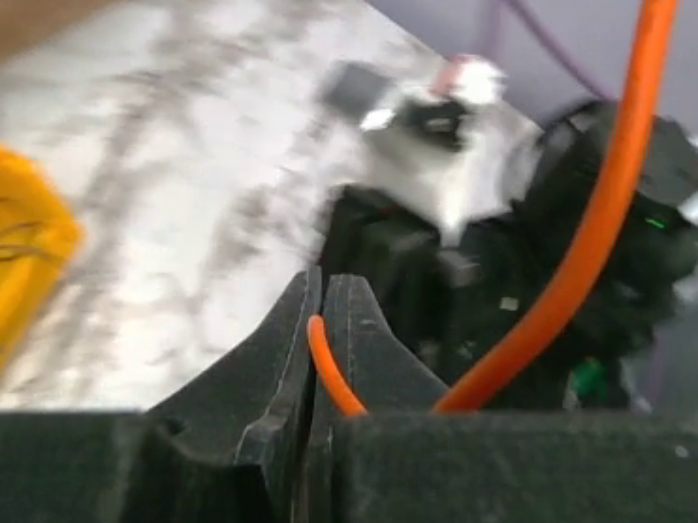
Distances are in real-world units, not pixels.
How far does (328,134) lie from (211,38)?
0.140 m

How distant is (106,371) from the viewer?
48.6 cm

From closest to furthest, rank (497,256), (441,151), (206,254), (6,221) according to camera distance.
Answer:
(441,151) < (497,256) < (6,221) < (206,254)

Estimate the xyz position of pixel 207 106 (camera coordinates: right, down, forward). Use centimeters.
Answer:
(-12.1, -13.4, 62.7)

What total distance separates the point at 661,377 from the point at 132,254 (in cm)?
49.3

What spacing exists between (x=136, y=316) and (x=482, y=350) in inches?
10.80

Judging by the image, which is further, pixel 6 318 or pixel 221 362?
pixel 6 318

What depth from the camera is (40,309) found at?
1.597ft

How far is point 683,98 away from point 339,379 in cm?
77.1

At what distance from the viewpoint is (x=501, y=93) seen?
2.730 ft

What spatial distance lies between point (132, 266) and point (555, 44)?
50.0cm

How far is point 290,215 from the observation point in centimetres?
60.9

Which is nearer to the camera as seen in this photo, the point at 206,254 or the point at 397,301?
the point at 397,301

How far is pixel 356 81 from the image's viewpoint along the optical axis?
0.296m

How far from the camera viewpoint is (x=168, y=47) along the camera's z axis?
2.098 ft

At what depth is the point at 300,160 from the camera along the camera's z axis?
0.642 m

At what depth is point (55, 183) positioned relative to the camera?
532mm

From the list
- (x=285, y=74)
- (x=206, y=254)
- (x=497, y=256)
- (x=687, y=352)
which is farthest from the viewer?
(x=687, y=352)

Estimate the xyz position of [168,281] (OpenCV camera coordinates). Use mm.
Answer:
(-130, 13, 535)

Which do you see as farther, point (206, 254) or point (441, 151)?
point (206, 254)

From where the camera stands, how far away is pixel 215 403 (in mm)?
83

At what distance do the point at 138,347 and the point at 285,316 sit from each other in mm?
411

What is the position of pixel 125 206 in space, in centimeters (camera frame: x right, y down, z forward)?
(-16.6, -4.2, 54.8)
